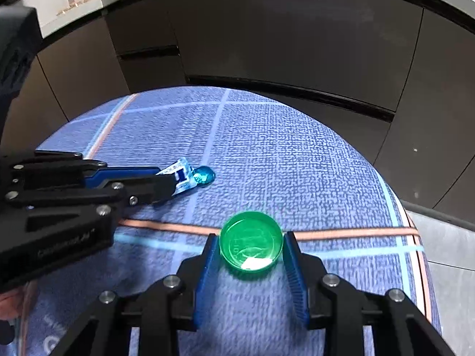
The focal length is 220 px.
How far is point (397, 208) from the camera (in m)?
0.143
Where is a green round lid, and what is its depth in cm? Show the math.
Pixel: (251, 244)
Opposite edges: (251, 211), (251, 274)
Size in the image = 274 − 211 = 63 px
Physical size ≈ 3.7 cm
Distance from the camera = focal length × physical size ÷ size in the image = 220 × 3.7 ÷ 63 = 12.9 cm
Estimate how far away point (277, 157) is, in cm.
18.1
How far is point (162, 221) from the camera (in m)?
0.151
